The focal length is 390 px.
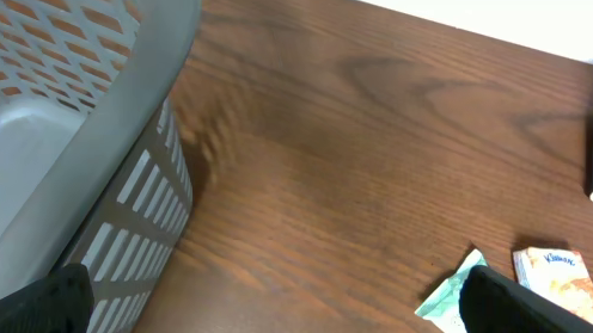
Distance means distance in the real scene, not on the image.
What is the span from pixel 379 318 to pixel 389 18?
13.39 inches

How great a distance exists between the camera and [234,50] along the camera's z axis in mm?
445

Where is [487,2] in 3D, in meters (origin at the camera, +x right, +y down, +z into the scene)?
(0.213, -0.184, 0.438)

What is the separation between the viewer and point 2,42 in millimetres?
295

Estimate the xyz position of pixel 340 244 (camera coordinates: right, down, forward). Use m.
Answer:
(0.042, 0.075, 0.384)

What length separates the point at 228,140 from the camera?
410 mm

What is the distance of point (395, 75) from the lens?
0.448 meters

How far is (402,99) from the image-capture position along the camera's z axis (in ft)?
1.440

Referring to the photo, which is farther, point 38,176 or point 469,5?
point 469,5

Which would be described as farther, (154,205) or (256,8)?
(256,8)

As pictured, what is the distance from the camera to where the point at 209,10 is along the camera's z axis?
1.515 ft

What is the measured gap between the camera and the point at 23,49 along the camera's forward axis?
0.979ft

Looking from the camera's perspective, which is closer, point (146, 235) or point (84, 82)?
point (146, 235)

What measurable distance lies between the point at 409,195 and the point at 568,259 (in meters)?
0.144

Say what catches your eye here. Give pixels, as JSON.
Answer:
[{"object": "tissue pack", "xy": [451, 303]}]

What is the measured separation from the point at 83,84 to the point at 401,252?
1.081 feet

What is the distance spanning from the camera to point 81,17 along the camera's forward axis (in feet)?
0.773

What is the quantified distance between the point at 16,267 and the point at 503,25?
1.695 ft
